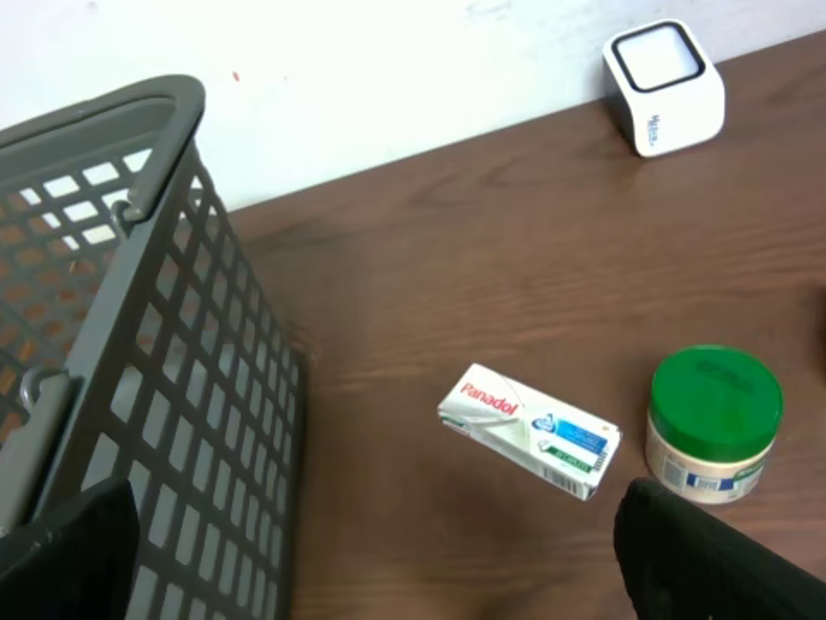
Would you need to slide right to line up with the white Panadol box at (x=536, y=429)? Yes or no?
yes
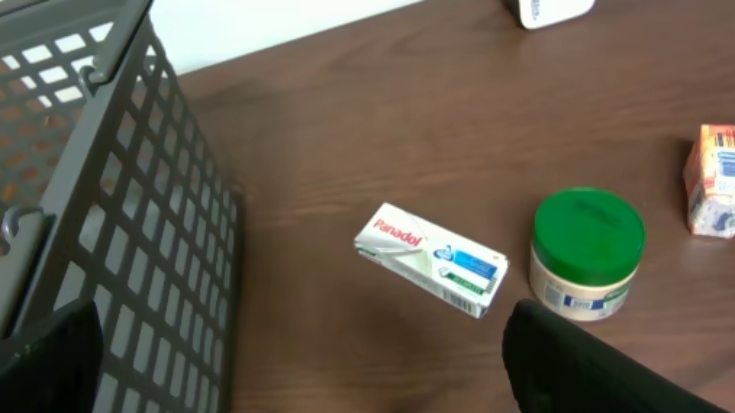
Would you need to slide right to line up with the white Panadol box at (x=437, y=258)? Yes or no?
yes
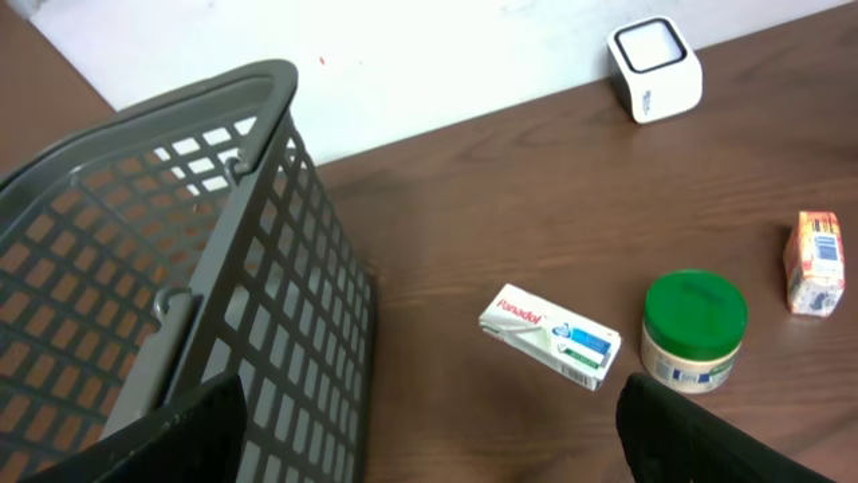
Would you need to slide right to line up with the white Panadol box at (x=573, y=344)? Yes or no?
yes
